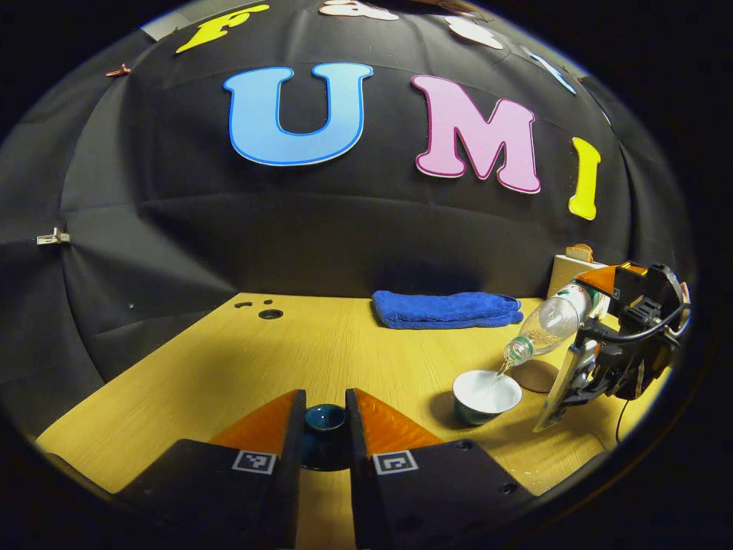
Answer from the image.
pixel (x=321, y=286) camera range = 59.9 centimetres
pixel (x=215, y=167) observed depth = 39.9 centimetres
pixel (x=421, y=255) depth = 55.2 centimetres
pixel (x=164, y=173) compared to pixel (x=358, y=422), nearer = Pixel (x=358, y=422)
